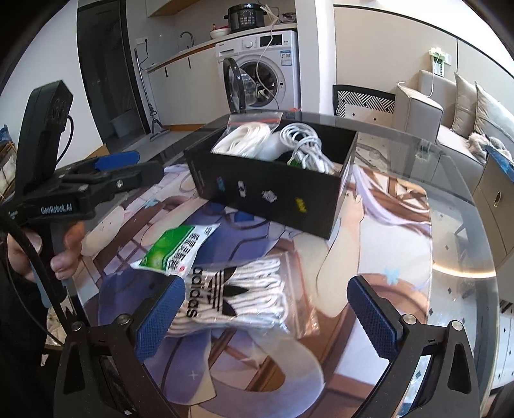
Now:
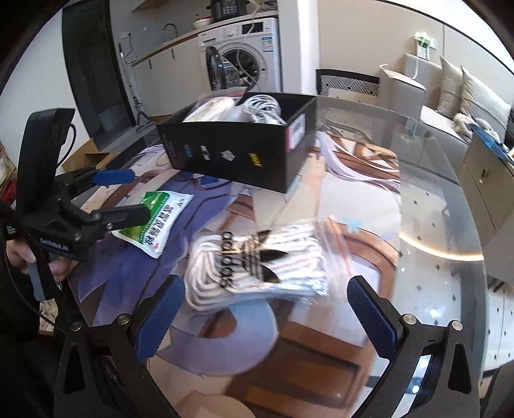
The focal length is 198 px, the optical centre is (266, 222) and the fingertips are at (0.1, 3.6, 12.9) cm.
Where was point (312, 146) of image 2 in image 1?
[348, 182]
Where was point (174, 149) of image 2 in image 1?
[203, 178]
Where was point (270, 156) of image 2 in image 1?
[317, 202]
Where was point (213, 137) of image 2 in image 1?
[251, 173]
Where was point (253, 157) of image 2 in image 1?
[299, 202]
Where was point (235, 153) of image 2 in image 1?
[277, 194]
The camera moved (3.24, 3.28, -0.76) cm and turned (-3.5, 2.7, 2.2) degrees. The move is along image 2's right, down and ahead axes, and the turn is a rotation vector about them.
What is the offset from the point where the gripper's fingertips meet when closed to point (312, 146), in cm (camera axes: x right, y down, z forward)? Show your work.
Same point in image 1: (348, 182)
Lens distortion: too large to triangulate
Depth by eye ≈ 24.9 cm
Right of the camera ≈ 6.1 cm
Down from the camera ≈ -10.3 cm
From the fingertips = (right, down, depth) − fingertips = (6.1, -10.3, 24.9) − (0.1, 3.6, 12.9) = (6.0, -13.9, 12.0) cm
Between the fingers? no
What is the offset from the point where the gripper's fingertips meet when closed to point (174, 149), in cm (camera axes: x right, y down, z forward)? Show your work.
Same point in image 1: (203, 178)
Lens distortion: too large to triangulate
Depth by eye ≈ 22.2 cm
Right of the camera ≈ -11.9 cm
Down from the camera ≈ -9.5 cm
From the fingertips = (right, down, depth) − fingertips = (-11.9, -9.5, 22.2) − (0.1, 3.6, 12.9) = (-12.0, -13.1, 9.3) cm
Between the fingers? no
